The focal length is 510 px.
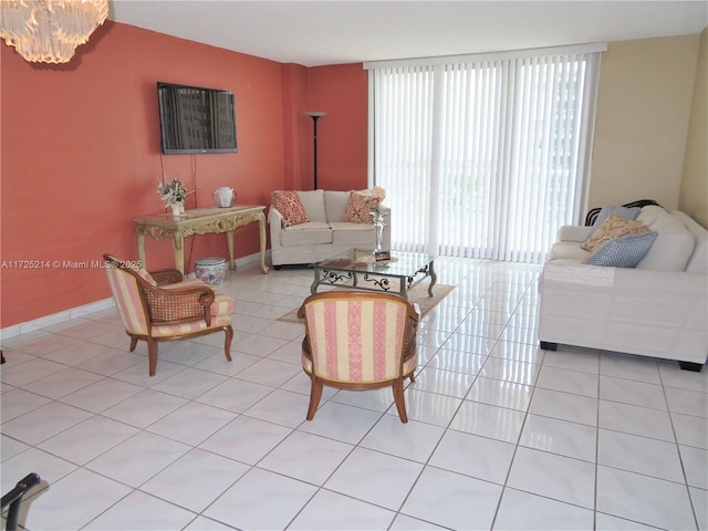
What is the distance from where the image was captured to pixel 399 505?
2.19 metres

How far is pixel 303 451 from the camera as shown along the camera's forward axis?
8.43 ft

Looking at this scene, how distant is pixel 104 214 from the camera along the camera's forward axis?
474 centimetres

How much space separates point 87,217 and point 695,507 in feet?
15.6

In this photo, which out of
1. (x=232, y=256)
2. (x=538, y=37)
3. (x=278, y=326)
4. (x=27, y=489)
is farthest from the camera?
(x=232, y=256)

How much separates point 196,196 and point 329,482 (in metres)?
4.23

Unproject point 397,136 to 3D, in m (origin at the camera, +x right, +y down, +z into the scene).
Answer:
(0.61, -1.79, 7.12)

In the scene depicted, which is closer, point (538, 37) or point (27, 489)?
point (27, 489)

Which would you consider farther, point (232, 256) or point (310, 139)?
point (310, 139)

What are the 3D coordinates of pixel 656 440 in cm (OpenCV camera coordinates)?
(156, 90, 264)

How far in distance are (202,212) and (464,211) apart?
3.46m

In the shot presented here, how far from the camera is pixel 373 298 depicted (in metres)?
2.48

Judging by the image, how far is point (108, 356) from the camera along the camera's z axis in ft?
12.3

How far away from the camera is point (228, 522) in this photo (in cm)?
210

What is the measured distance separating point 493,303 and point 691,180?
2.30m

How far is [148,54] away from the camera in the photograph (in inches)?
199

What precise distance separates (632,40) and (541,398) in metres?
4.52

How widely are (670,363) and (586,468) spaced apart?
1631 mm

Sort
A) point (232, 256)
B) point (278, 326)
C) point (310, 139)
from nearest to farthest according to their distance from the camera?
1. point (278, 326)
2. point (232, 256)
3. point (310, 139)

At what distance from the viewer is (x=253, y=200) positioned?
6770 mm

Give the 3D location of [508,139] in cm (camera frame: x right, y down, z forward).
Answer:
(194, -158, 645)

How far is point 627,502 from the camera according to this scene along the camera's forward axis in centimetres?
219

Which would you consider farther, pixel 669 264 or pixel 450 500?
pixel 669 264
